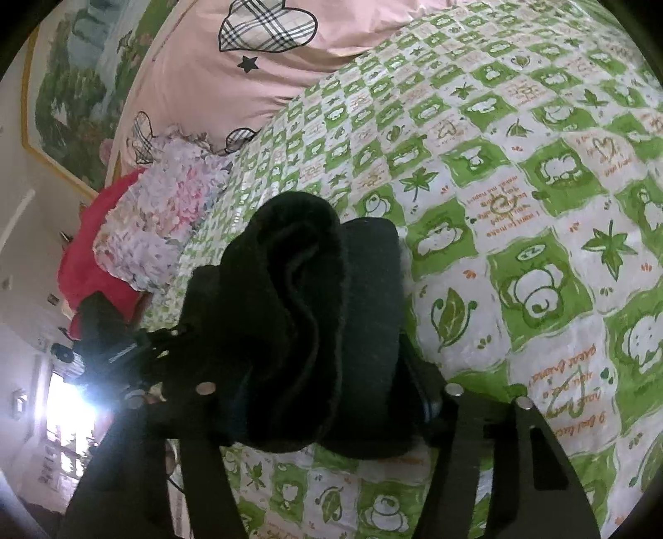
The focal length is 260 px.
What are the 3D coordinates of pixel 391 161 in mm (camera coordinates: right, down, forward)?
(53, -95, 196)

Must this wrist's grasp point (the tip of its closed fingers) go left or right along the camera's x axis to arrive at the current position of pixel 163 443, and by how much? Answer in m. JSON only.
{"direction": "left", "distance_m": 0.055}

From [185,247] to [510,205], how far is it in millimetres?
629

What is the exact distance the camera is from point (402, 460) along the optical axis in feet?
0.288

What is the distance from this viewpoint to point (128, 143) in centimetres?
54.1

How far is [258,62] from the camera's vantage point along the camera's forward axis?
359mm

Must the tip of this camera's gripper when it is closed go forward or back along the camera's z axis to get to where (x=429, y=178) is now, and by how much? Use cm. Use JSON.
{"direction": "forward", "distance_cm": 2.2}

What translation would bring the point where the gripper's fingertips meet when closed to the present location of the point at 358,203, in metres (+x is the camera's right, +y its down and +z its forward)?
(0.022, -0.093, 0.069)

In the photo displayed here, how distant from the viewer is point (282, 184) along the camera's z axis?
33.7 cm

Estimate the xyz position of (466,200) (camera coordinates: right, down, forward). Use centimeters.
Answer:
(7.7, -4.1, 12.4)

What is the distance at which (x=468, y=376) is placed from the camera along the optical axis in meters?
0.085

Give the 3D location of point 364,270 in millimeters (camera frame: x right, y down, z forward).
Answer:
(16, -2, 113)

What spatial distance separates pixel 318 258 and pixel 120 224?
0.682 meters

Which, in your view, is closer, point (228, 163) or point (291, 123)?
point (291, 123)

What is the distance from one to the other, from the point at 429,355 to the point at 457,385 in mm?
28

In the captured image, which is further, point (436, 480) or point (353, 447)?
point (353, 447)

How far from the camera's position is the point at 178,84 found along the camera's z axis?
388mm

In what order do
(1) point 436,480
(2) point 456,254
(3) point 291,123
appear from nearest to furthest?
(1) point 436,480, (2) point 456,254, (3) point 291,123

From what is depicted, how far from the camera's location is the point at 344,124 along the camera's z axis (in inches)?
11.91

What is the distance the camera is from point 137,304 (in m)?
0.586

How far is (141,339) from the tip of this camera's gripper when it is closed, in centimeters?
16.7

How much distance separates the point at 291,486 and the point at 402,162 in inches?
9.84

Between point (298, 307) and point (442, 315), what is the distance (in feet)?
0.210

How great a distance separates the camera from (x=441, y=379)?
3.23 inches

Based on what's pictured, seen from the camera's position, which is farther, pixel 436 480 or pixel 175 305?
pixel 175 305

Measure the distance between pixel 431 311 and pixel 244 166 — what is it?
0.485 meters

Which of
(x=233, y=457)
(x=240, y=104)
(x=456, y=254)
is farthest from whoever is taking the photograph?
(x=240, y=104)
